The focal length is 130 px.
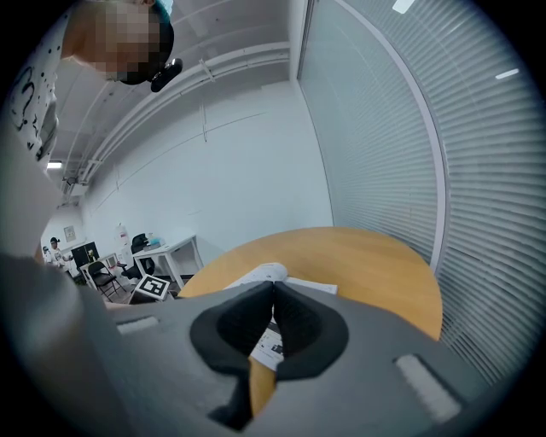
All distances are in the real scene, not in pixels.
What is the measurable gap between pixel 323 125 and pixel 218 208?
156.9cm

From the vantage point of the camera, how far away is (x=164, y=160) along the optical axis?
160.0cm

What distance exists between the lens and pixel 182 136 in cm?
152.7

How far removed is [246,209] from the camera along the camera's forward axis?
5.433 feet

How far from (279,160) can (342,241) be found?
128.4cm

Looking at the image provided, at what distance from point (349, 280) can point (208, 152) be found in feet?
6.599

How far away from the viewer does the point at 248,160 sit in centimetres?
155.1

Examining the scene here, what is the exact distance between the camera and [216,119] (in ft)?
4.881

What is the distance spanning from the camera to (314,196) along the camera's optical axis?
1.506 metres

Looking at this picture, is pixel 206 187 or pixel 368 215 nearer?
pixel 368 215

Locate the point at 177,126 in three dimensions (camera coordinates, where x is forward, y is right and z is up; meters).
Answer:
(1.500, -1.523, 1.481)

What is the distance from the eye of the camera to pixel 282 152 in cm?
149.3

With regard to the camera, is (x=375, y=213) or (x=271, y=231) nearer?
(x=375, y=213)

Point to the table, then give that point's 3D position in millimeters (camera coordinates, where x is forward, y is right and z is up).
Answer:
(375, 265), at (346, 336, -149)

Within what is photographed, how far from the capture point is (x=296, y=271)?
1.431ft

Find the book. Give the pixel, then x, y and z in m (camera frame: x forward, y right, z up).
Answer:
(266, 270), at (0.383, -0.022, -0.156)

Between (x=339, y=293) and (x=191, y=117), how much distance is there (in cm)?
257.7

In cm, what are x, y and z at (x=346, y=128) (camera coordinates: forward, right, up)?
(68.8, 49.0, 61.2)
